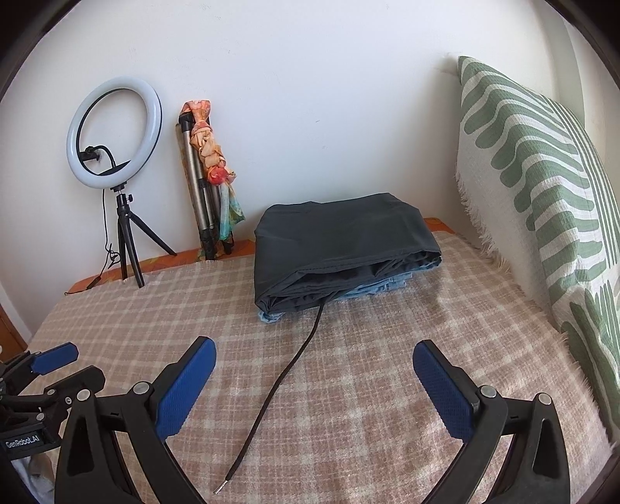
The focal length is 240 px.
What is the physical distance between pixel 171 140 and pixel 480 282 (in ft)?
2.09

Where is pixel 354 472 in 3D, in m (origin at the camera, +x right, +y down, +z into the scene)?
(0.035, 0.171, 0.144)

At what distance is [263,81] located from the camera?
0.35m

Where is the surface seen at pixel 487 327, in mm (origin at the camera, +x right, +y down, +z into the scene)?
(228, 77, 245)

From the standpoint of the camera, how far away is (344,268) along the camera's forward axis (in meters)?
0.26

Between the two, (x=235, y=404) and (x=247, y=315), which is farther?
(x=247, y=315)

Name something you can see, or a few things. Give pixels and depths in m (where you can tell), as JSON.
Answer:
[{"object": "green-patterned pillow", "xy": [543, 186]}, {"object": "black drawstring", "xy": [268, 400], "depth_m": 0.211}]

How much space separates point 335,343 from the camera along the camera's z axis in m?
0.27

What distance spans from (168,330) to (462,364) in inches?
15.66

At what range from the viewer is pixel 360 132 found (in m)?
0.42

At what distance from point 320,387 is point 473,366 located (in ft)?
0.57

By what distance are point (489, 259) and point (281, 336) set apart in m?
0.39

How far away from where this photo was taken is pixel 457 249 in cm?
39.8

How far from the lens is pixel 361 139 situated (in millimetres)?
429

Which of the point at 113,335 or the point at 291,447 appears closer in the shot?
the point at 291,447

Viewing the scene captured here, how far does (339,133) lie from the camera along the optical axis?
420 mm

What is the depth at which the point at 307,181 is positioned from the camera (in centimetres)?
46.9

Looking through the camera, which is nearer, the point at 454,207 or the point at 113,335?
the point at 113,335
